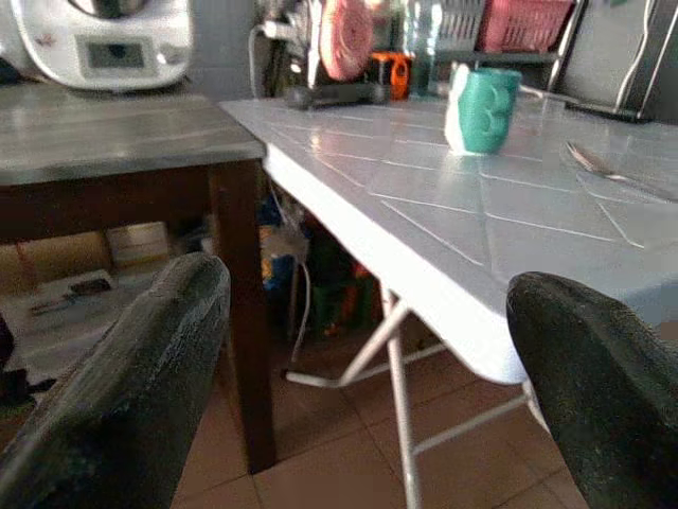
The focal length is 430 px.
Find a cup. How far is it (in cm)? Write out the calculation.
Location: (481, 106)
Edges: (446, 106), (512, 117)
Span in pixels = sqrt((512 - 446)**2 + (117 - 106)**2) = 67 px
Physical span ~ 7.5 cm
Distance = focal length * physical span / span in pixels = 430 * 7.5 / 67 = 48.1 cm
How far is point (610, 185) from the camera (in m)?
0.433
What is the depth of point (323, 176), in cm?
43.1
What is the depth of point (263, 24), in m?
0.886
